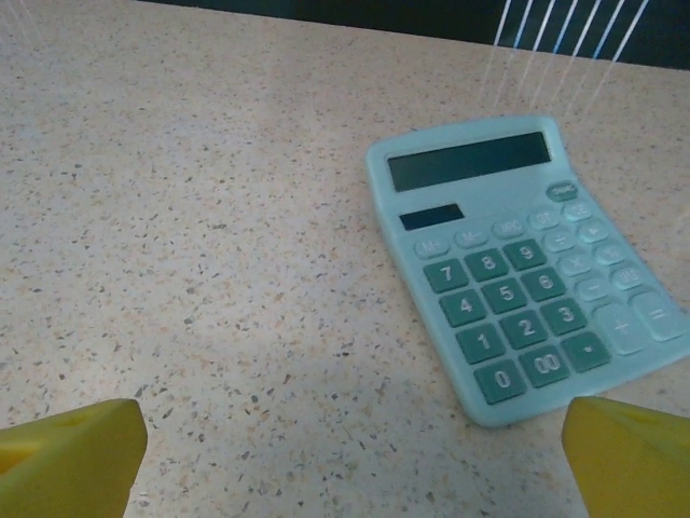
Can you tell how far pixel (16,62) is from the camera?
33.8 centimeters
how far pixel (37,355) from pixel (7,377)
1.3 centimeters
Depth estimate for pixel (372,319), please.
20.1 centimeters
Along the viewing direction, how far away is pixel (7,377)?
17.5 centimeters
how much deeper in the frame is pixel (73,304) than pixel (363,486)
4.3 centimeters
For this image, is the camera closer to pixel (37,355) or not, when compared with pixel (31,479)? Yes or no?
no
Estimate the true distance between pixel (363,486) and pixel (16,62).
41.0 centimeters
